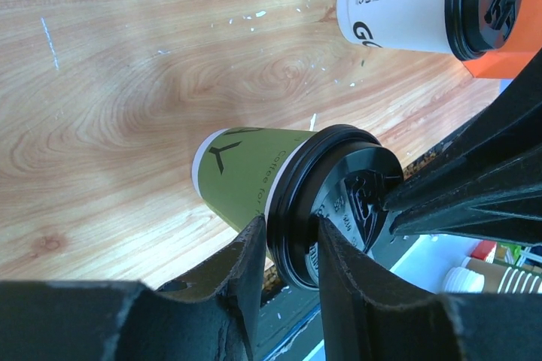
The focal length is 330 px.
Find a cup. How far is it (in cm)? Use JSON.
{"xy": [462, 28], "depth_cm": 21.4}
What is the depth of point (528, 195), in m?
0.151
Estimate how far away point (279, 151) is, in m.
0.162
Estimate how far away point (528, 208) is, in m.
0.152
